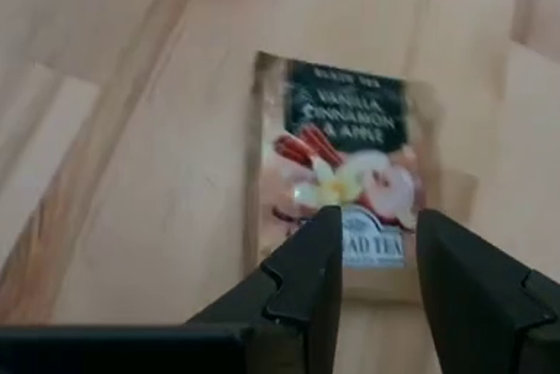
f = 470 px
How far past the fingertips, in the pointing direction, is the brown-and-white tea packet? I need it in centimetres.
Answer:
4.2
Is the target, the brown-and-white tea packet, left or right of where the fingers are?
Answer:
left
The brown-and-white tea packet: how far above or below the gripper axis, as the wrist camera sees it? I need it in centimetres.
Answer:
up by 0.5
